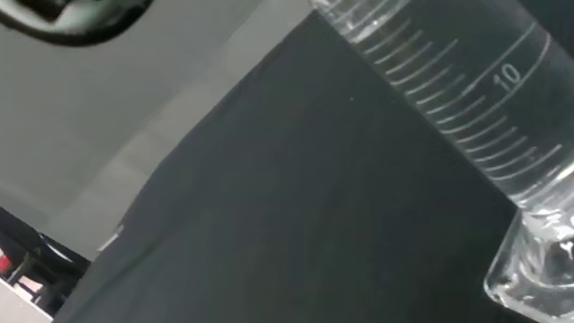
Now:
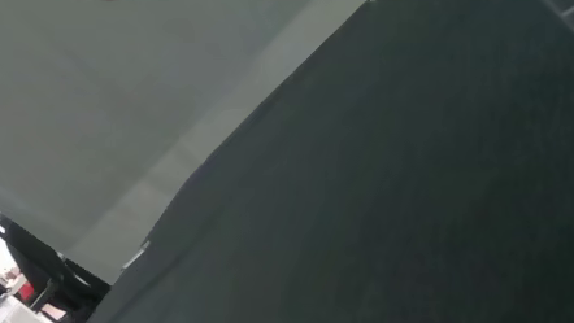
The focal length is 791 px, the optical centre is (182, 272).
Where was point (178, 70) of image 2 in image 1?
[151, 49]
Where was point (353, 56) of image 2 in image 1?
[312, 58]
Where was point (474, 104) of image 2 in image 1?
[400, 131]
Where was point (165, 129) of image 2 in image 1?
[139, 107]
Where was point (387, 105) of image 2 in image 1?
[334, 118]
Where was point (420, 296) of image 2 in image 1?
[342, 308]
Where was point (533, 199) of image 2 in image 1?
[430, 231]
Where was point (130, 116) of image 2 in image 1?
[104, 94]
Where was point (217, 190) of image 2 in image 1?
[186, 180]
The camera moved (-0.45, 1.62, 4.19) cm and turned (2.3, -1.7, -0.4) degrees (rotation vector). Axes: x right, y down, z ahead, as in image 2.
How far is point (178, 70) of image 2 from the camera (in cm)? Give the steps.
Same point in image 1: (151, 49)
Lens distortion: small
Corrected for the turn = (151, 49) rotated by (-2.3, 1.7, 0.4) degrees = (176, 83)
Shift in y = 83 − 70 = 13 px
Pixels from centre = 83 − 272 = -189 px
Depth = (focal length × move down − pixels from centre × move ahead) ÷ shift = (791 × 1.62 − (-189) × 4.19) ÷ 13 = (1281.42 − (-791.91)) ÷ 13 = 2073.33 ÷ 13 = 159.5 cm
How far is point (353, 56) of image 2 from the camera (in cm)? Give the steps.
Same point in image 1: (312, 58)
Lens distortion: small
Corrected for the turn = (312, 58) rotated by (-2.3, 1.7, 0.4) degrees = (336, 92)
Shift in y = 92 − 56 = 36 px
Pixels from centre = 92 − 272 = -180 px
Depth = (focal length × move down − pixels from centre × move ahead) ÷ shift = (791 × 1.62 − (-180) × 4.19) ÷ 36 = (1281.42 − (-754.2)) ÷ 36 = 2035.62 ÷ 36 = 56.5 cm
